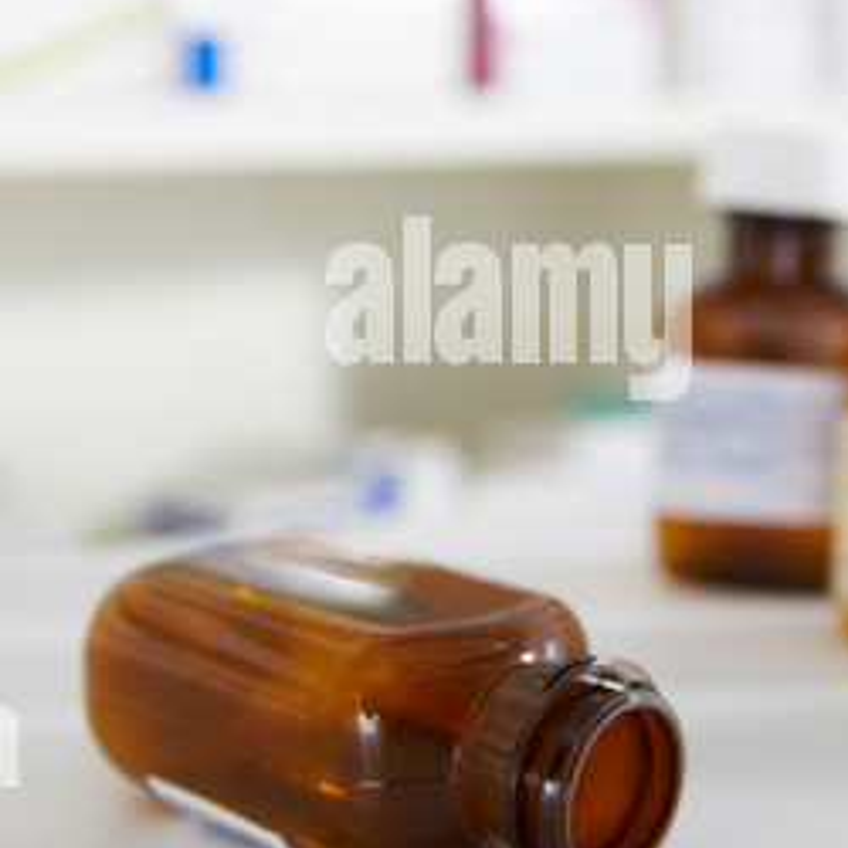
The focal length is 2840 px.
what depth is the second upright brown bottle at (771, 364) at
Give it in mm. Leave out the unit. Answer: 604
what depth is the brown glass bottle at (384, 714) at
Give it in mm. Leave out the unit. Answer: 452
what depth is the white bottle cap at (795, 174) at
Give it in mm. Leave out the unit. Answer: 591
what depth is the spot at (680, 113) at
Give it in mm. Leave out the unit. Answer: 859
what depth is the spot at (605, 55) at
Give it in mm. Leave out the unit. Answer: 837
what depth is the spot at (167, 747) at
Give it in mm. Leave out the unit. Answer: 480
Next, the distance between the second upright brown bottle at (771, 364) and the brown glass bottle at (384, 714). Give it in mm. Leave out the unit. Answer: 178
